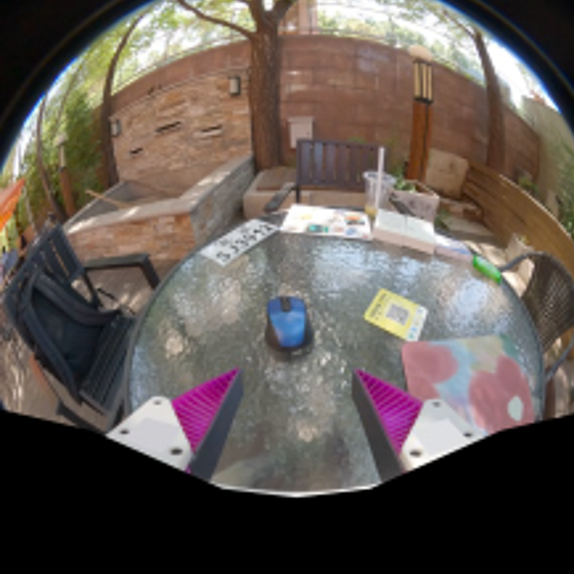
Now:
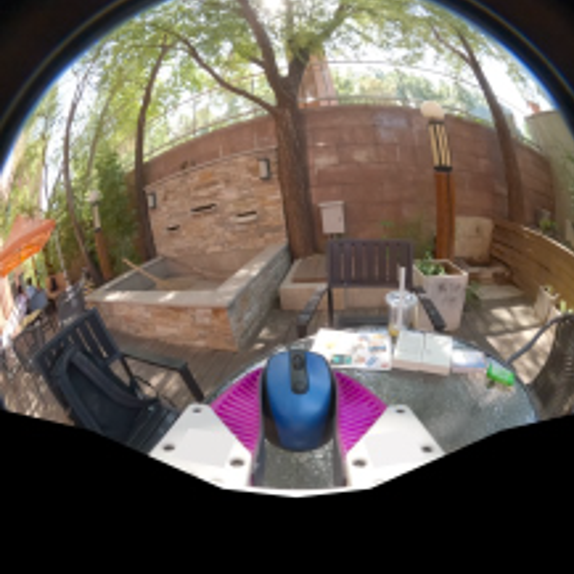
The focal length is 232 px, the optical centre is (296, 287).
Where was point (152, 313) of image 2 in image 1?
[114, 233]
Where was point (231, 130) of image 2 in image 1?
[203, 55]
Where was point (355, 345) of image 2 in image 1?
[332, 218]
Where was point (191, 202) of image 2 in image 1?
[156, 123]
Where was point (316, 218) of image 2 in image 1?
[283, 132]
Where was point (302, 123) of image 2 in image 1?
[280, 46]
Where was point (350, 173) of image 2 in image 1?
[324, 93]
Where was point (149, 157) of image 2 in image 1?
[117, 90]
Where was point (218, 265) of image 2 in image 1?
[180, 182]
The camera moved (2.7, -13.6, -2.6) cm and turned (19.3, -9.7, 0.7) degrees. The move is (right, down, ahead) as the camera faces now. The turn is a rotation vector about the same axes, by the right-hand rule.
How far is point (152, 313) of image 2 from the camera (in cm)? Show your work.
Match in image 1: (114, 233)
Lens distortion: too large to triangulate
Depth by eye ≈ 189.2 cm
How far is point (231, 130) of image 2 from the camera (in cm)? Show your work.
Match in image 1: (203, 55)
Lens distortion: too large to triangulate
Depth by eye ≈ 291.7 cm
